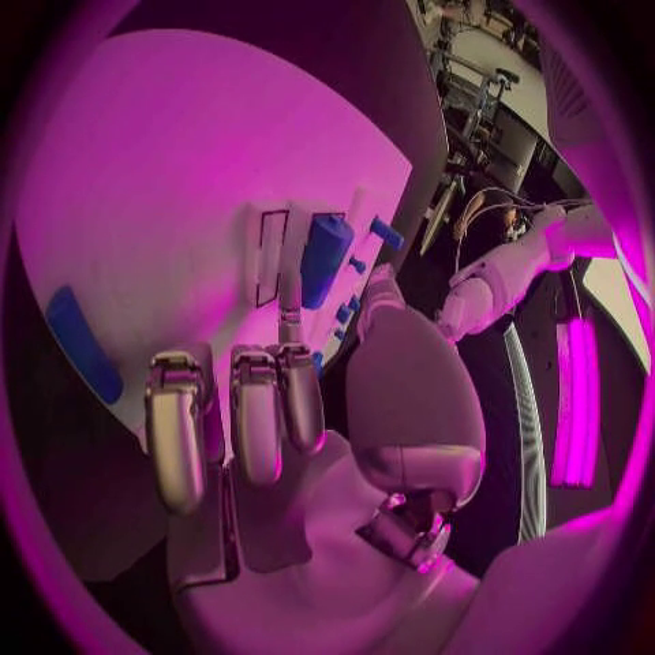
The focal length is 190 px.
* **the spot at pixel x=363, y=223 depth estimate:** 20.2 cm
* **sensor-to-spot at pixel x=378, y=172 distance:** 17.6 cm
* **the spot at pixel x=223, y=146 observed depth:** 6.0 cm
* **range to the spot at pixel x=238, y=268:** 10.7 cm
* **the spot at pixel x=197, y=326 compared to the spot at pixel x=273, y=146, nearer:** the spot at pixel x=273, y=146
